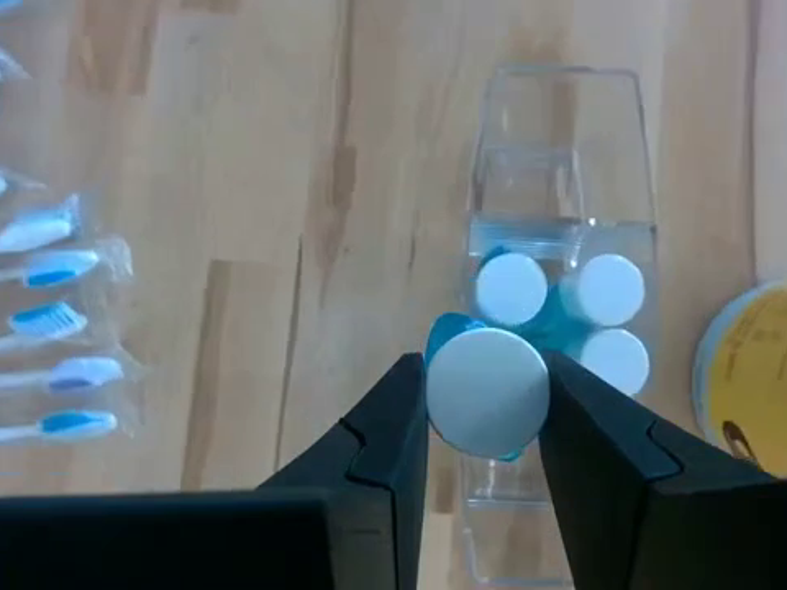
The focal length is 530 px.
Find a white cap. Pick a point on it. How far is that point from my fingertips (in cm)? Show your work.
Where the fingertips would meet: pixel (491, 380), depth ≈ 10.9 cm
White cap: pixel (487, 371), depth ≈ 9.2 cm
Forward = object depth - fingertip depth = 9.2 - 10.9 = -1.7 cm
Right of the fingertips ≈ -0.2 cm
Down from the fingertips ≈ -0.4 cm
Total distance = √(forward² + right² + down²) = √((-1.7)² + (-0.2)² + (-0.4)²) = 1.8 cm
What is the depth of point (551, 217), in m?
0.265
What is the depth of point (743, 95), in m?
0.271
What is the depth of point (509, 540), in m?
0.253
